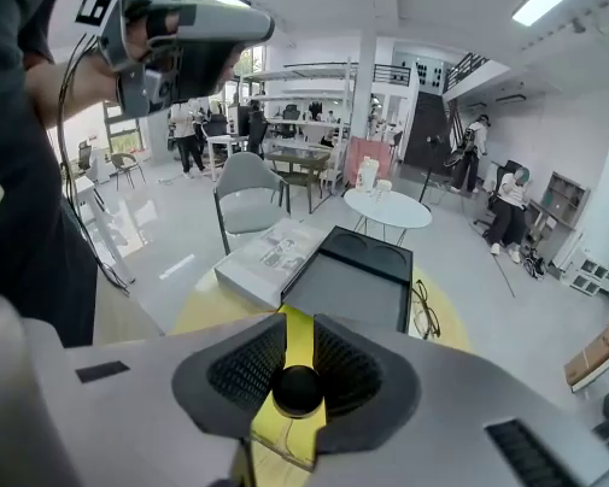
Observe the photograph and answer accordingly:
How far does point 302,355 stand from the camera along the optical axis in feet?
0.933

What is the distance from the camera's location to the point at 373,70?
2.158 m

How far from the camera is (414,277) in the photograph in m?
0.420

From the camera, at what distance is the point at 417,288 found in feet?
1.294

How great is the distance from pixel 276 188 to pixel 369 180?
0.704 meters

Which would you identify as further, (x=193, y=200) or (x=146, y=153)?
(x=146, y=153)

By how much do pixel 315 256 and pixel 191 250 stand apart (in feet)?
5.734

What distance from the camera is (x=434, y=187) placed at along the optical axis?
2.740 meters

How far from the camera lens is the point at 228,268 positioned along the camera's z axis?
1.240 ft

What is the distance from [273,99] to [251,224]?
9.805 feet

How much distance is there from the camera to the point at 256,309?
0.352m

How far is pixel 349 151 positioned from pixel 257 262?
3.004 meters

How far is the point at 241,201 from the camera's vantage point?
8.119 ft

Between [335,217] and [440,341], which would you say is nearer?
[440,341]

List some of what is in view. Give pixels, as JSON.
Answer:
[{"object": "screwdriver", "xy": [297, 388]}]

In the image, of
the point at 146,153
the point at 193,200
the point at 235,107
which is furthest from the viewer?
the point at 146,153

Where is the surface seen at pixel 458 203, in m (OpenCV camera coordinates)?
(2.702, -0.654, 2.635)

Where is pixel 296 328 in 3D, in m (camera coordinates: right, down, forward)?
(-0.014, 0.150, 0.312)
